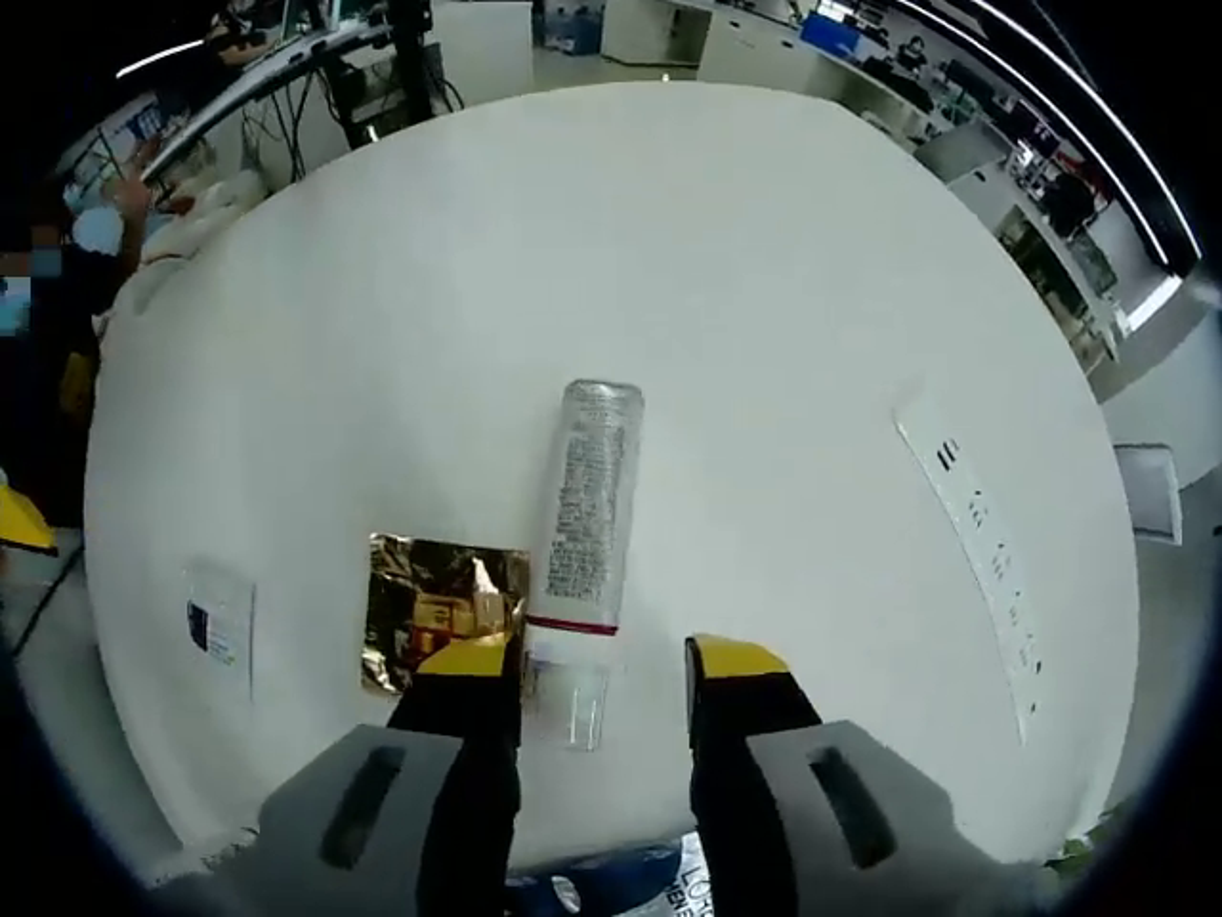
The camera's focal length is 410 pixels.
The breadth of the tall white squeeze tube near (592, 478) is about 0.024 metres.
